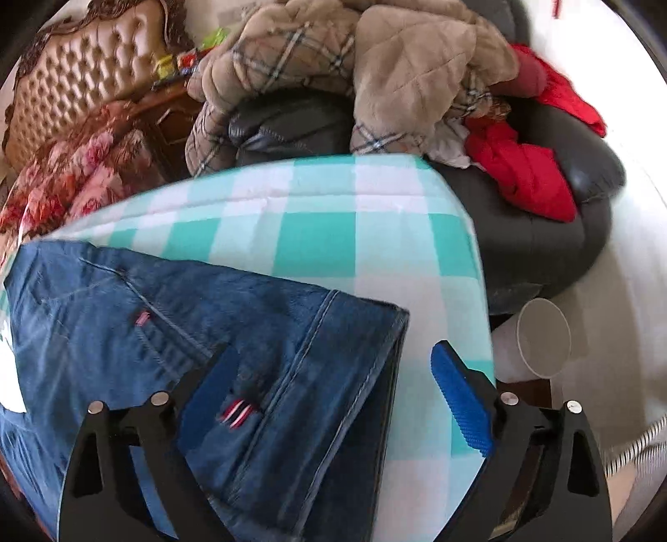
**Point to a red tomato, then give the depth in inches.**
not visible

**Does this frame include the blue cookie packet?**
nope

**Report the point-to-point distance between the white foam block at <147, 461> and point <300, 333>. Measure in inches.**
not visible

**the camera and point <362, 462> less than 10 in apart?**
yep

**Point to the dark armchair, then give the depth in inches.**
<542, 233>, 14.9 in

